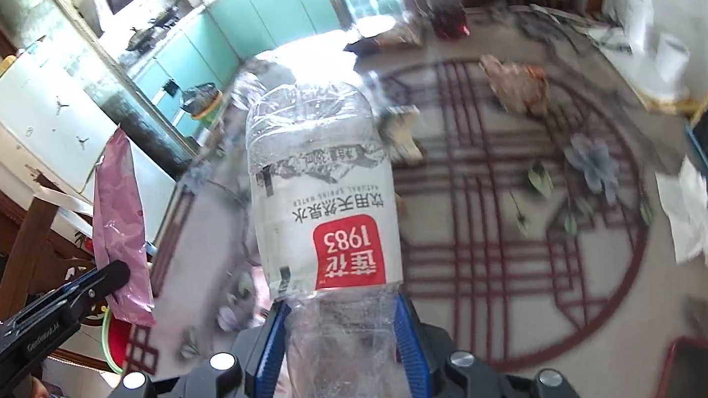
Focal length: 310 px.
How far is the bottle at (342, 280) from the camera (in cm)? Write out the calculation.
True size ≈ 4.8 cm
Endpoints: (270, 289), (401, 273)
Size in the image = √((401 − 270)² + (289 − 273)²) = 132 px
Depth = focal length × true size / size in the image = 310 × 4.8 / 132 = 11.3 cm
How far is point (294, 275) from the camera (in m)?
0.104
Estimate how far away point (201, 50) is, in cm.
208.5
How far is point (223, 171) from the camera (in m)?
0.453
